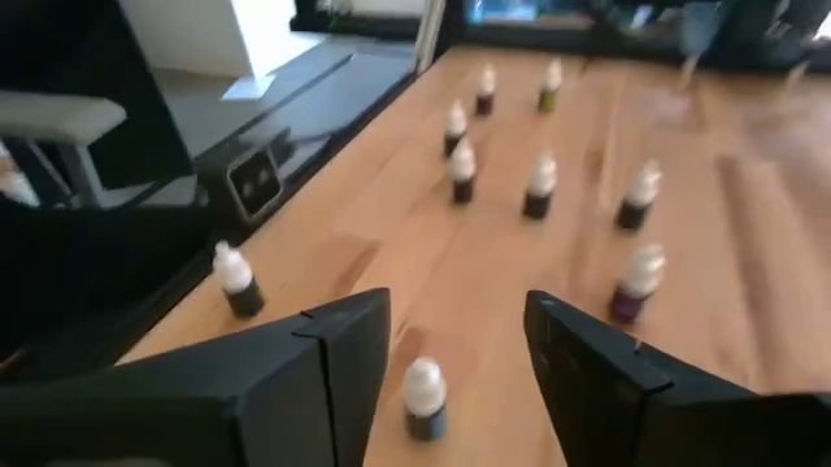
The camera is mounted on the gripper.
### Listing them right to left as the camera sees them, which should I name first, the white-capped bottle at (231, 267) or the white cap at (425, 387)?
The white cap.

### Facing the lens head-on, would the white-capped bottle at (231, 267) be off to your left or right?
Right.

